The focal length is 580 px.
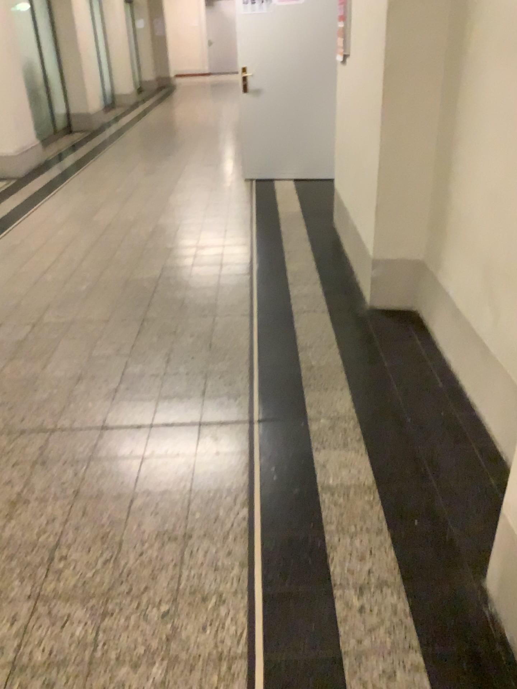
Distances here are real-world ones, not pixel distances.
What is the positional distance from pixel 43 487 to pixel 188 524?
0.58 m

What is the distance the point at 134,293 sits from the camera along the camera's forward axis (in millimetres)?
3609

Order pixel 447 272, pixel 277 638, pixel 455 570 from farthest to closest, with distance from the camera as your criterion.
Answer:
1. pixel 447 272
2. pixel 455 570
3. pixel 277 638

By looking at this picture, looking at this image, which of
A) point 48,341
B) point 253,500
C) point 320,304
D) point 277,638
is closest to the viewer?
point 277,638

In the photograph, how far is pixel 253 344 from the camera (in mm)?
2930

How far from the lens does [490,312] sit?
2.15 metres

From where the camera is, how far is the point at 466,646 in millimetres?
1470

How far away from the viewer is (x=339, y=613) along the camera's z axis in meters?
1.57

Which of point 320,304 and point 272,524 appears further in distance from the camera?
point 320,304

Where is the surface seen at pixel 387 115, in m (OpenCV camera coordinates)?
(0.62, -1.05, 2.74)

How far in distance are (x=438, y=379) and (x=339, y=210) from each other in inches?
72.6

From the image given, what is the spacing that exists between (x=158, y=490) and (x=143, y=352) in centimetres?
103

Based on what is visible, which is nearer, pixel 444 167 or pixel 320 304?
pixel 444 167

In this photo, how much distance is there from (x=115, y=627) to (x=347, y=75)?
325cm

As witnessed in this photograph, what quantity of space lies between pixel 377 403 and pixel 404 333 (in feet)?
2.22

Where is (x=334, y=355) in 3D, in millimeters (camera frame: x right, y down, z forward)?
(372, 89, 2799)

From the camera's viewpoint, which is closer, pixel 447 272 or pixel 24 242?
pixel 447 272

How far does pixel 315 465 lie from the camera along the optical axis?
6.90 feet

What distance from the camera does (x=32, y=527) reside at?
1900 millimetres

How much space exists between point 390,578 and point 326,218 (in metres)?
3.58

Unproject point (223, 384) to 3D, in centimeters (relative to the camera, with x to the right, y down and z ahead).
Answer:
(-15, 22, 261)

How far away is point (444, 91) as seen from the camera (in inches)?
105

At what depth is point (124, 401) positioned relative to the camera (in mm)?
2541
